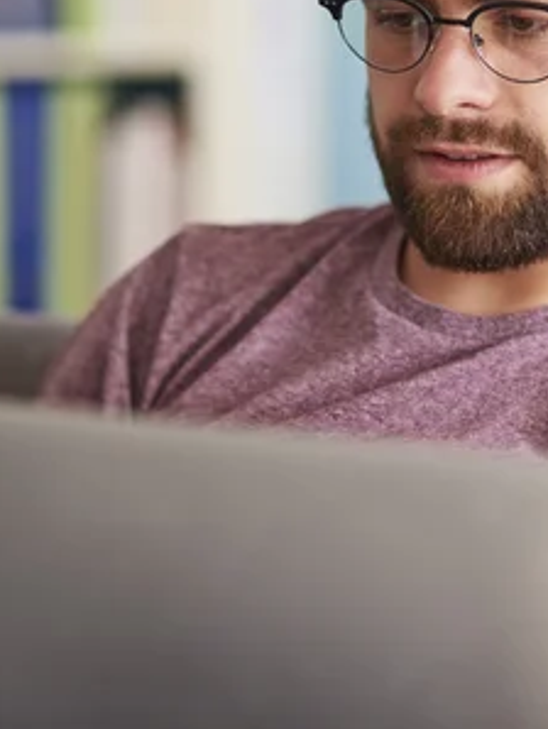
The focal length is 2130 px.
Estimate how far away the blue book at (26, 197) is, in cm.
307.6
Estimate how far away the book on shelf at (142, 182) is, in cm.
301.0
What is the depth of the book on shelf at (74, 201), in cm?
305.3
